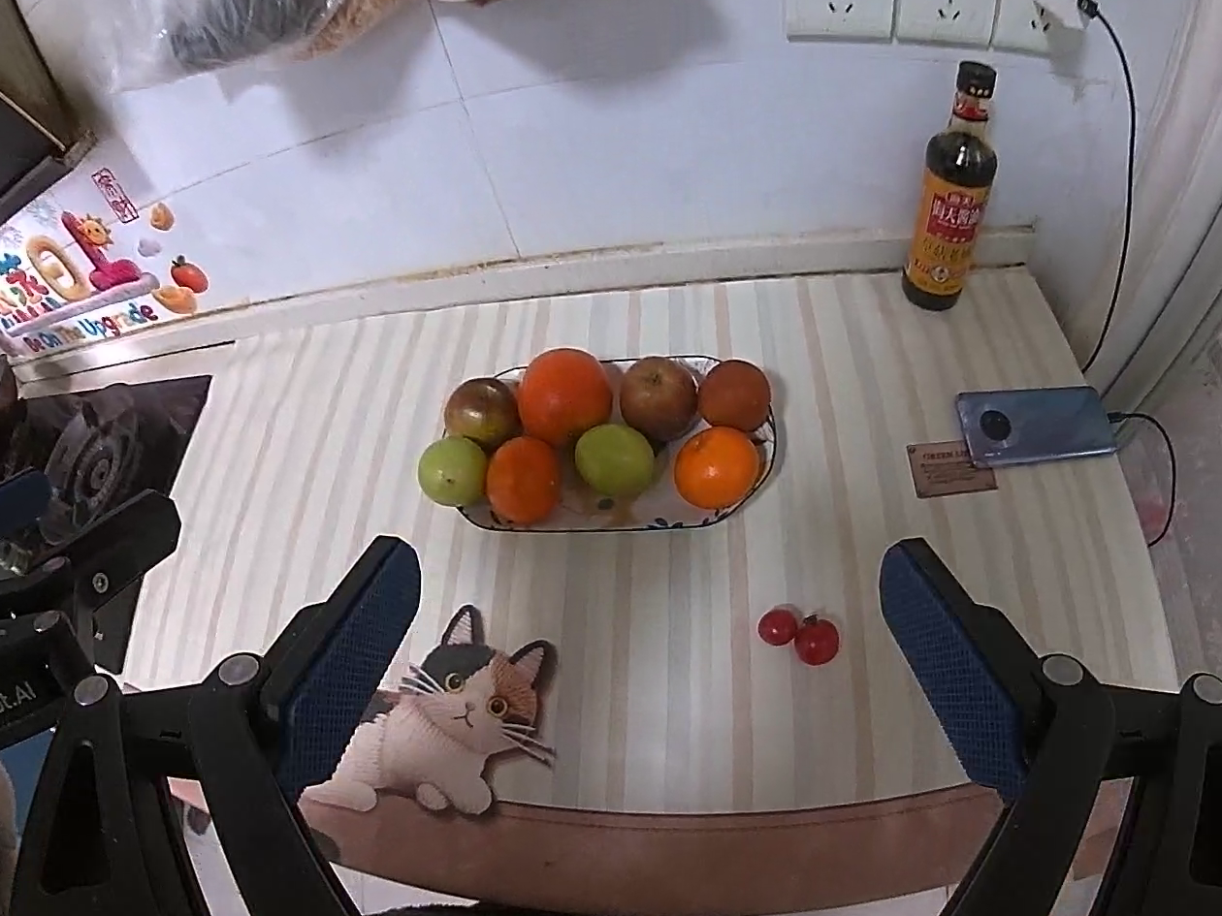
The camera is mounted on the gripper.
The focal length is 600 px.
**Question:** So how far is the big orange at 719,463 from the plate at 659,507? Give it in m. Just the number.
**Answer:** 0.068

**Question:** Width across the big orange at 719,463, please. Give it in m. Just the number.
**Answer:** 0.063

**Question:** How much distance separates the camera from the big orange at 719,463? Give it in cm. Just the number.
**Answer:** 41.1

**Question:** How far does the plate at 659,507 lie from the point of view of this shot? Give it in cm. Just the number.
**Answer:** 45.0

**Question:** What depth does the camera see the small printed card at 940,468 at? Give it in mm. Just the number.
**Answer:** 445

